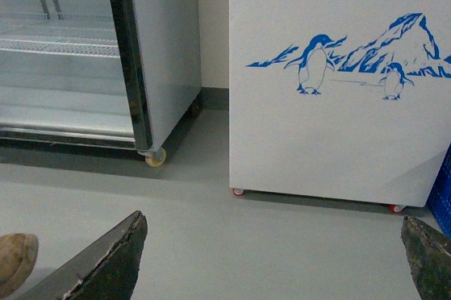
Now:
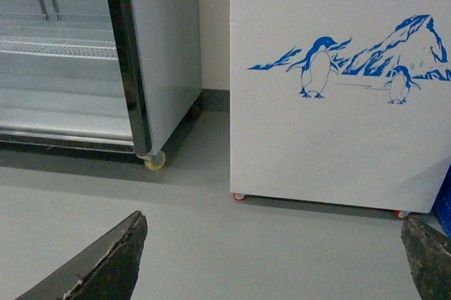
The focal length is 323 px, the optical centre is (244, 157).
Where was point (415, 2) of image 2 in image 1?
[408, 0]
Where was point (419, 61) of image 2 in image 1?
[413, 58]
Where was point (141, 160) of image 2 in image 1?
[142, 157]
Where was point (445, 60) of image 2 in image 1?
[438, 57]
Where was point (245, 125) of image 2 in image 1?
[244, 121]
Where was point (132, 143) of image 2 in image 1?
[134, 140]
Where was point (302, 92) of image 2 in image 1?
[300, 88]
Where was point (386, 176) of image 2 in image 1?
[381, 171]
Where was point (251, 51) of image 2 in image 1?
[249, 48]
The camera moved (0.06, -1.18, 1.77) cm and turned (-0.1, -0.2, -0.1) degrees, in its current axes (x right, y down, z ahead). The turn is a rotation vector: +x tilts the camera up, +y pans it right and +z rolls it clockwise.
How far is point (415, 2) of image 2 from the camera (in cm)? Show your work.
In image 1: (408, 0)
Lens distortion: small
Without the rotation = (408, 0) rotated by (0.1, 0.2, 0.1) degrees = (410, -1)
Parallax in x = 410 − 415 = -5 px, too small to triangulate
Estimated depth ≈ 58.2 cm
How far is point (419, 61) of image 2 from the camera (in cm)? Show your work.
In image 1: (413, 58)
Lens distortion: small
Without the rotation = (413, 58) rotated by (0.1, 0.2, 0.1) degrees = (415, 57)
Parallax in x = 415 − 419 = -4 px, too small to triangulate
Estimated depth ≈ 62.6 cm
